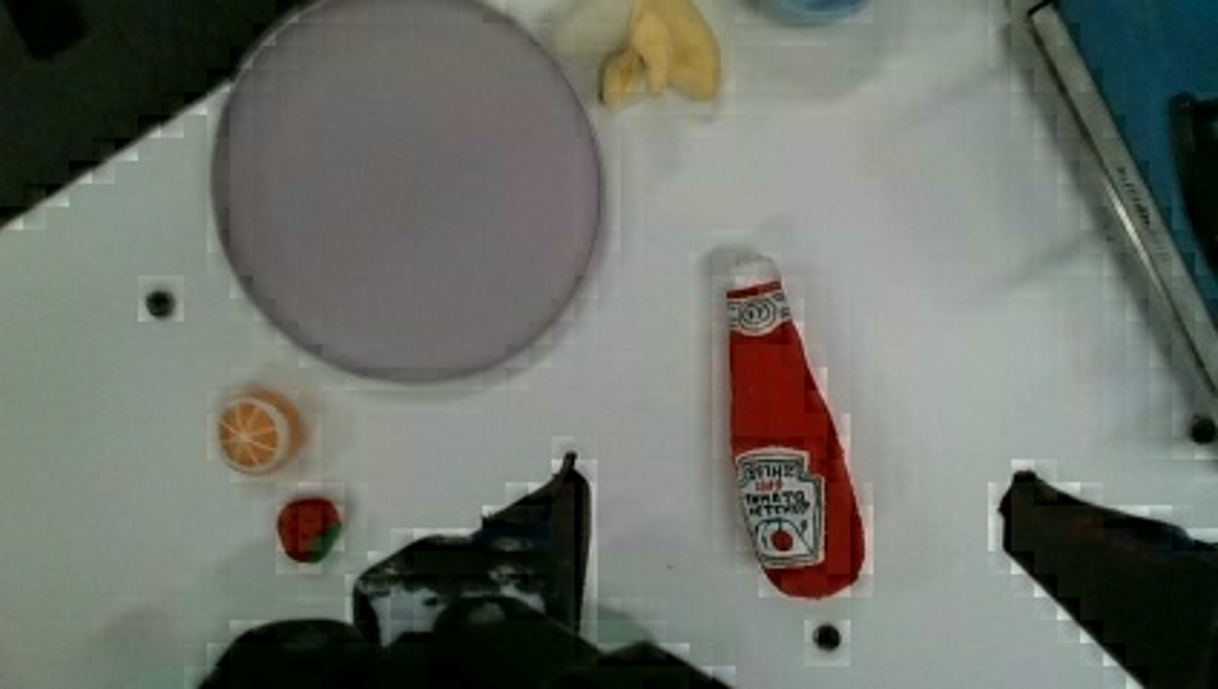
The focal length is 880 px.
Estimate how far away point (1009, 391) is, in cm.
56.8
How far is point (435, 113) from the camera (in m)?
0.52
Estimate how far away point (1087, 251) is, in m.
0.57
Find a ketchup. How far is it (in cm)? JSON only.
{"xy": [788, 457], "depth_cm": 53.6}
